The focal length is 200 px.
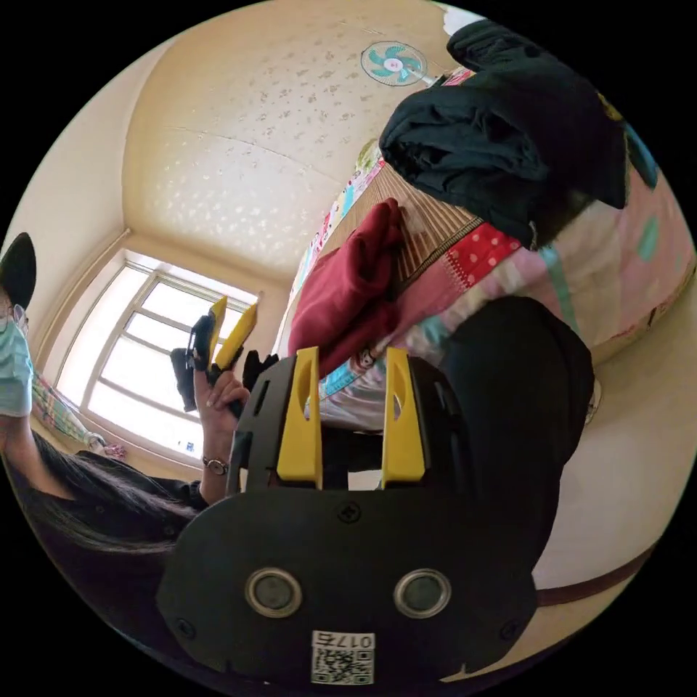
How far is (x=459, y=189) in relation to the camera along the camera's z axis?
0.643 ft

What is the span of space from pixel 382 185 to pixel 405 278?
577 millimetres

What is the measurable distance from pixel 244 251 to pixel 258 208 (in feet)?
1.833

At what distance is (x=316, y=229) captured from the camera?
1759 millimetres

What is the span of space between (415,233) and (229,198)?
6.971 ft

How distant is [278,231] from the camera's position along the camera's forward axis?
1.772m

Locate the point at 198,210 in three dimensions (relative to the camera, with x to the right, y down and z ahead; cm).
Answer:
(-156.7, -152.6, 147.4)

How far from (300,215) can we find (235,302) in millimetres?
1239

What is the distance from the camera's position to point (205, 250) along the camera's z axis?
6.261 feet

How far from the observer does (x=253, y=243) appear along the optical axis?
6.154 feet

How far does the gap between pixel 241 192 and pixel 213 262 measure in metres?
0.970

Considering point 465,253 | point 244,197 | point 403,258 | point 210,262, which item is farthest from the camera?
point 210,262

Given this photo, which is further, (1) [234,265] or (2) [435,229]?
(1) [234,265]

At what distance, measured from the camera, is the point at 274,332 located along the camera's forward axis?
2106 millimetres

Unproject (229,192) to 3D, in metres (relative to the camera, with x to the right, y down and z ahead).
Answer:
(-1.116, -1.552, 1.367)

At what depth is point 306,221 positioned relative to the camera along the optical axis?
168.9 cm

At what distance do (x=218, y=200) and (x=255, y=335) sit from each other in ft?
4.823

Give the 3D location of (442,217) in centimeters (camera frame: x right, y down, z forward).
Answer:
(14.6, -21.3, 25.2)

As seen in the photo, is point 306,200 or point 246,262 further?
point 246,262

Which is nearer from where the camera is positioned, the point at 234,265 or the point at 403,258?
the point at 403,258

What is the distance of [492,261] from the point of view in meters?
0.176

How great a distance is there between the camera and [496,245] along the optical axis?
0.171m

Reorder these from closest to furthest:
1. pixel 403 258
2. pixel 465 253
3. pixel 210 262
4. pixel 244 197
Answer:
pixel 465 253 → pixel 403 258 → pixel 244 197 → pixel 210 262
